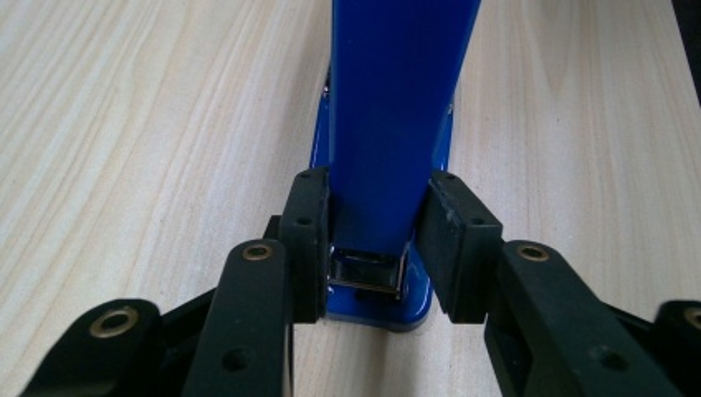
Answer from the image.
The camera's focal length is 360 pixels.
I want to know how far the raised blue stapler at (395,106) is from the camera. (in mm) 67 mm
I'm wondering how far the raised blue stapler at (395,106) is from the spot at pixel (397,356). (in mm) 90 mm
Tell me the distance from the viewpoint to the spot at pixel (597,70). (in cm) 17.3 cm
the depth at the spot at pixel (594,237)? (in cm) 13.9 cm
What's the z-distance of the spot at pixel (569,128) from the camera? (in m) 0.159 m
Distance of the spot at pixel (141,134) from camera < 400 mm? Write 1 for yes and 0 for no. 1
